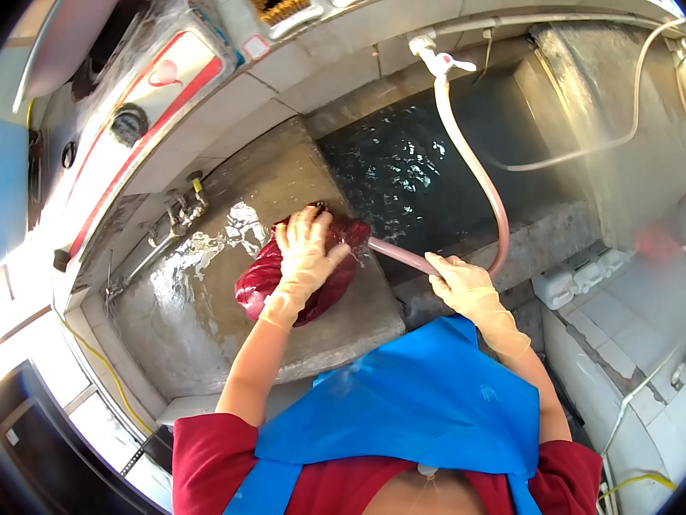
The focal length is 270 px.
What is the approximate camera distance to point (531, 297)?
47.91 inches

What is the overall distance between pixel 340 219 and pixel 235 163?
288mm

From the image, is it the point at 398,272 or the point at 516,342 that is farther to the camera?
the point at 398,272

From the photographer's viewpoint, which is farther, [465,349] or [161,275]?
[161,275]

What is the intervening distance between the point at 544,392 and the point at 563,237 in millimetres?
473

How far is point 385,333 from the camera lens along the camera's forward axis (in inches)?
24.19

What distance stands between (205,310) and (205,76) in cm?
68.7

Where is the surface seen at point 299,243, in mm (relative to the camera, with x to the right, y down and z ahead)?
(-82, -25, 488)

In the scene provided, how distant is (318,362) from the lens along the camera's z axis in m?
0.665

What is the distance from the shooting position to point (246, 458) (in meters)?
0.171

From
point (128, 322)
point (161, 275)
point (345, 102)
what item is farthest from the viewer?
point (128, 322)

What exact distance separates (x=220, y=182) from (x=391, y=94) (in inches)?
18.18

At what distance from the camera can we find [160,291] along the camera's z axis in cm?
74.7

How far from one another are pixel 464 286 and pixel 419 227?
0.364 m

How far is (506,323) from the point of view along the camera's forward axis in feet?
1.130

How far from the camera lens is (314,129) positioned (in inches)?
22.47

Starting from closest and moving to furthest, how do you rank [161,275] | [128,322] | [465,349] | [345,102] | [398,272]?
1. [465,349]
2. [345,102]
3. [398,272]
4. [161,275]
5. [128,322]

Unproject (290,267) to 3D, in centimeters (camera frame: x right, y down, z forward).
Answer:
(-9.8, 1.9, 48.2)

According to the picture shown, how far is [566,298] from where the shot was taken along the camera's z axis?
3.091ft

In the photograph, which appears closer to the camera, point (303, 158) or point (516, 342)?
point (516, 342)

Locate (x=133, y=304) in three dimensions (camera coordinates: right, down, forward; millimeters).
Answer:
(-830, 194, 790)

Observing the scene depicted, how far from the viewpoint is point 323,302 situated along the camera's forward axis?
1.891ft

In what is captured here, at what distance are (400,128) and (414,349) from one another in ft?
1.888
